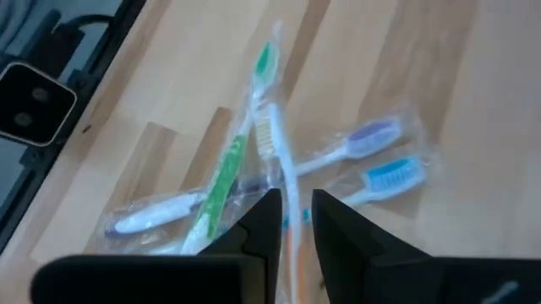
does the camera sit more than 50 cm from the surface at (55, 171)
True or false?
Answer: false
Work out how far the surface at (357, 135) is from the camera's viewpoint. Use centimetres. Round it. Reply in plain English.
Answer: In camera coordinates, the surface at (357, 135) has a depth of 15 cm.
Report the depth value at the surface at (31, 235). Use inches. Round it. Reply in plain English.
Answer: The surface at (31, 235) has a depth from the camera of 7 in.
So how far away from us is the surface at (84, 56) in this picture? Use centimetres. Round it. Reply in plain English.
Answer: The surface at (84, 56) lies at roughly 21 cm from the camera.
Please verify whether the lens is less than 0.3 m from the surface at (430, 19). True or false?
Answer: true
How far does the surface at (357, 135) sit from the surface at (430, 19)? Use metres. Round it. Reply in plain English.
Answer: The vector from the surface at (430, 19) to the surface at (357, 135) has a length of 0.10 m.
